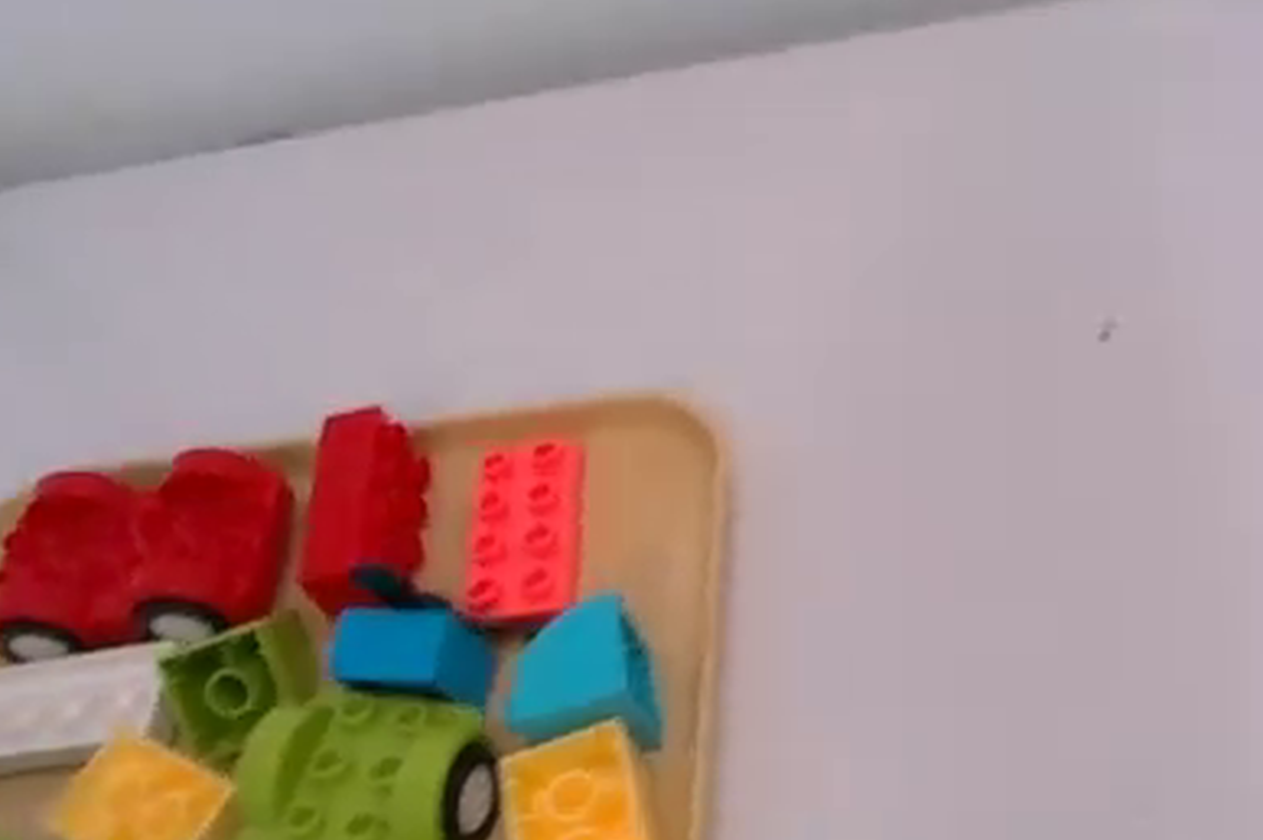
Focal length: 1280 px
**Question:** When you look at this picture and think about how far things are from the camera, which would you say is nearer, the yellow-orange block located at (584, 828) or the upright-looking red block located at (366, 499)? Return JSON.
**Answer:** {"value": "yellow-orange block"}

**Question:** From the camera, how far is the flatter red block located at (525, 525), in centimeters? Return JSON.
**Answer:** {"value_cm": 38.0}

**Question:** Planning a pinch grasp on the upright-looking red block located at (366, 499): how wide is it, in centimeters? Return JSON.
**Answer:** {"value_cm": 3.6}

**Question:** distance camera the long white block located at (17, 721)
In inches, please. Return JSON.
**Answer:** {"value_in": 14.6}

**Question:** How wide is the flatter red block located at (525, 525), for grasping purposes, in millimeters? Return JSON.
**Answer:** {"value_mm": 36}

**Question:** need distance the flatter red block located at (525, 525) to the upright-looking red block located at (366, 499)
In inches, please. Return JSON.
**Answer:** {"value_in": 1.8}

